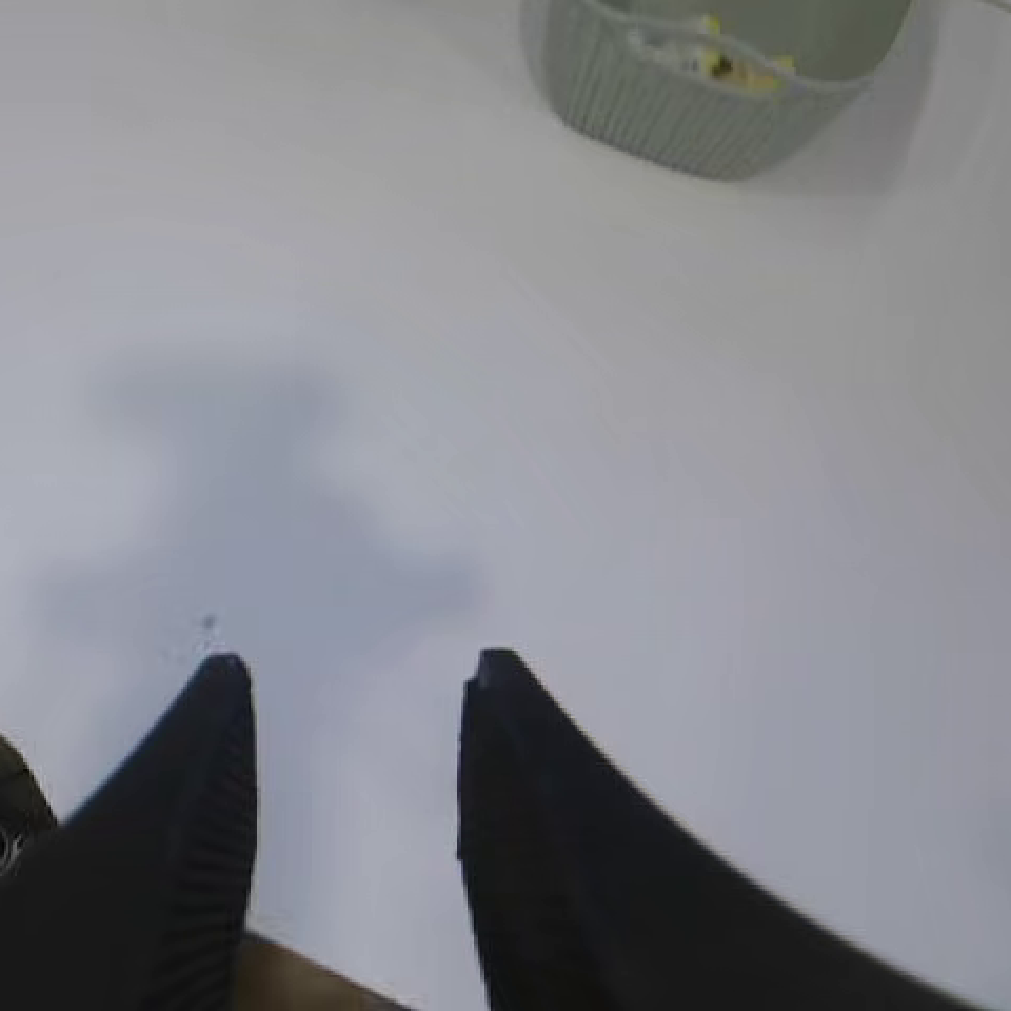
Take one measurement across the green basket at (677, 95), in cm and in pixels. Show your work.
Actual size ≈ 14.9 cm
Edges: (542, 90), (866, 90)
Size in pixels = 866 − 542 = 324 px
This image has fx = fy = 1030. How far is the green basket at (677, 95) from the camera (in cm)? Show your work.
Depth = focal length × actual size / size in pixels = 1030 × 14.9 / 324 = 47.4 cm
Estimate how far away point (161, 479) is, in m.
0.444
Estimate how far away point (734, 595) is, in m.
0.443
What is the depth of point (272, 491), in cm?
44.5
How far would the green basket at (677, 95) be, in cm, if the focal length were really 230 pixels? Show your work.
Depth = focal length × actual size / size in pixels = 230 × 14.9 / 324 = 10.6 cm
